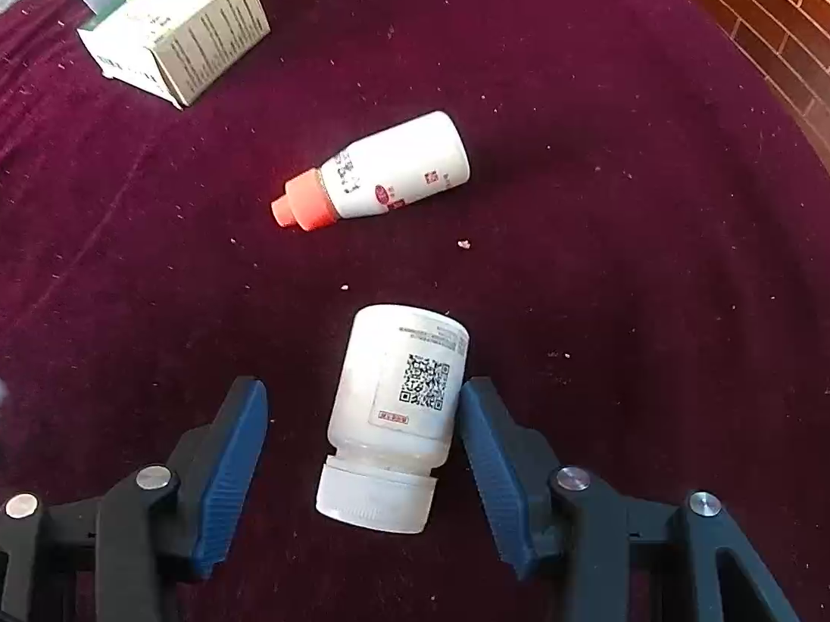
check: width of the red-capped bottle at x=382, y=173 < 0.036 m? Yes.
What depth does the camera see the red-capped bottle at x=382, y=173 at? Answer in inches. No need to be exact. It's roughly 6 in from the lens.
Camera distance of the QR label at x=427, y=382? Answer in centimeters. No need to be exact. It's 11 cm away.
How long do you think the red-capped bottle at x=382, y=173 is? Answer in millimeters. Maybe 69 mm.
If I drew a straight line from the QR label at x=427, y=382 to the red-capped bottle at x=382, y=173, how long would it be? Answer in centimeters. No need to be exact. Approximately 7 cm.
